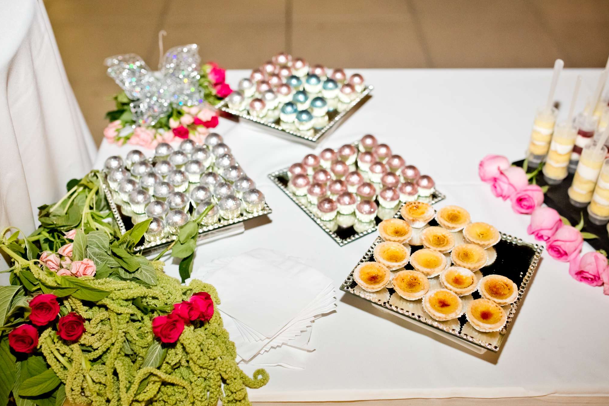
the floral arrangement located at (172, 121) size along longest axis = 0.25 m
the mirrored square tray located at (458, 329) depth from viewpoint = 1.20 m
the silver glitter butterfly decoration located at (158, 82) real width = 0.16 m
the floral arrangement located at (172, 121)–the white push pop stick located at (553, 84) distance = 0.69 m
